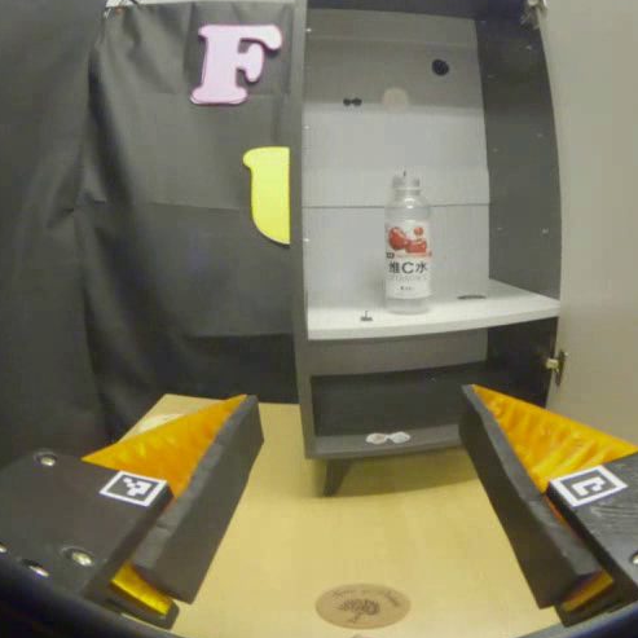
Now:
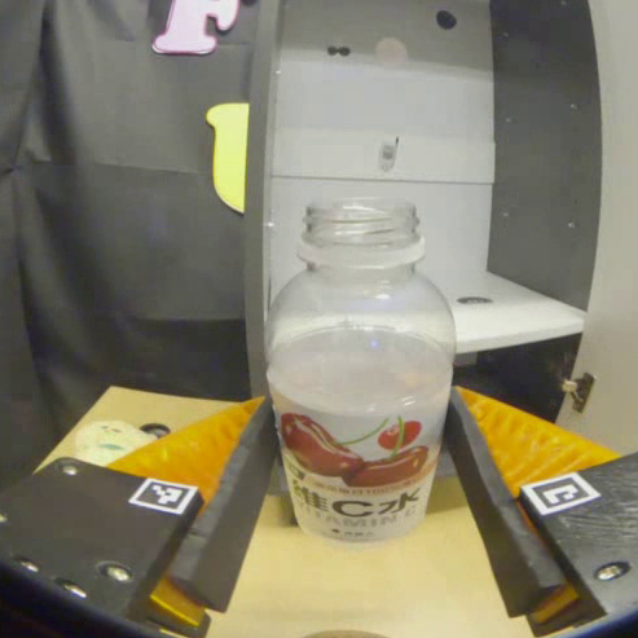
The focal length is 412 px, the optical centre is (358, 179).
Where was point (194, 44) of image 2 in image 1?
[227, 95]
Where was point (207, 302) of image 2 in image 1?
[252, 320]
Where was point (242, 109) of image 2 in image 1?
[275, 151]
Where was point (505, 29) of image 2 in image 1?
[490, 71]
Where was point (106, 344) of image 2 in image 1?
[160, 359]
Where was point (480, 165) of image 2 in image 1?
[477, 188]
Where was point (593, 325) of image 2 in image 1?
[565, 311]
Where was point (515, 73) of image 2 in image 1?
[499, 109]
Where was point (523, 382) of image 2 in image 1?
[521, 368]
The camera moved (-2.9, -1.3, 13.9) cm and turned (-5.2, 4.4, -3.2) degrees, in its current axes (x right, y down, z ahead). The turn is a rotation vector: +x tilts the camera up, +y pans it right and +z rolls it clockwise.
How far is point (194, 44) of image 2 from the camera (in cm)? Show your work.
In image 1: (227, 95)
Lens distortion: too large to triangulate
Estimated depth ≈ 102.7 cm
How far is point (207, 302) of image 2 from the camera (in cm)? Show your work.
In image 1: (252, 320)
Lens distortion: too large to triangulate
Estimated depth ≈ 81.5 cm
